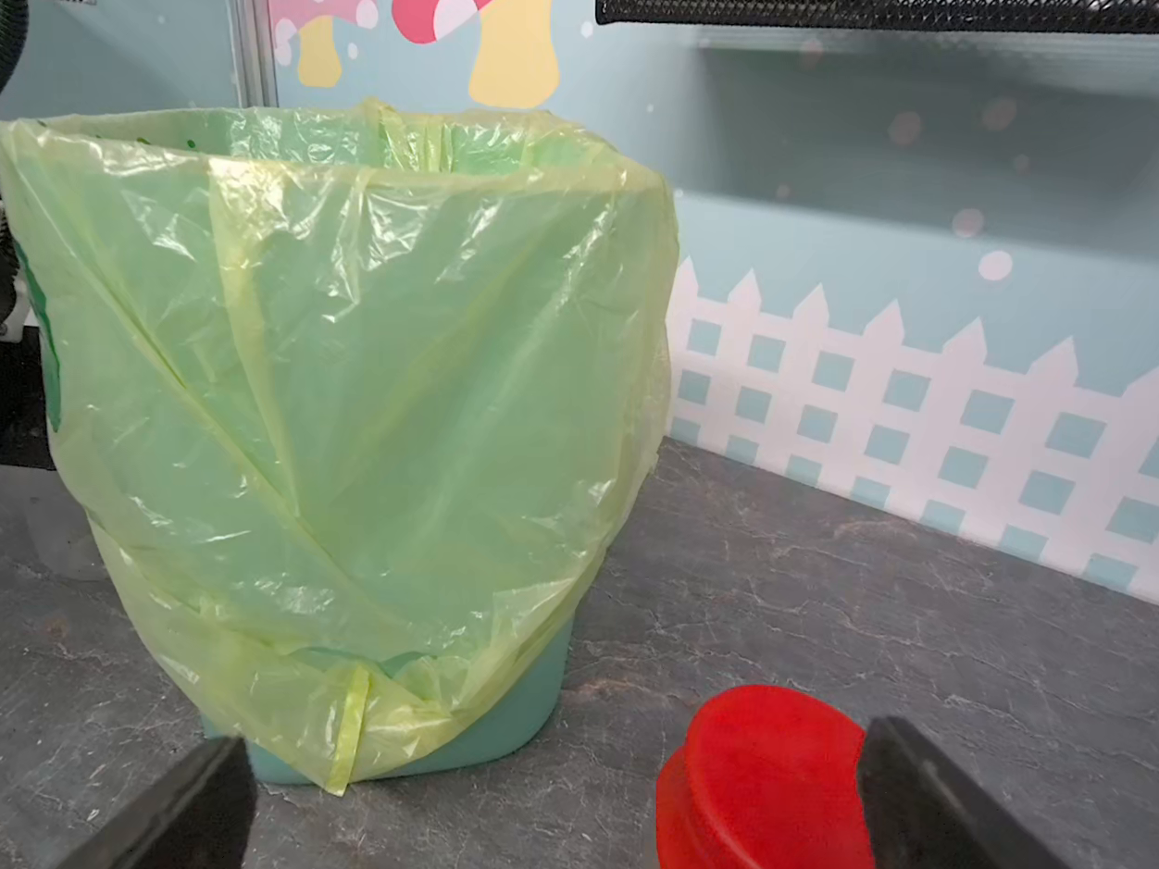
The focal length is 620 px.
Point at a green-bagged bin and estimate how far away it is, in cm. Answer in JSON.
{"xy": [349, 304], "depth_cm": 16.6}
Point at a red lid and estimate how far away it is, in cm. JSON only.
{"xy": [763, 845], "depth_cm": 15.8}
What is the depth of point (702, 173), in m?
0.573
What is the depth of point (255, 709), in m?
0.229
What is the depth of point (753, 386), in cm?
60.8
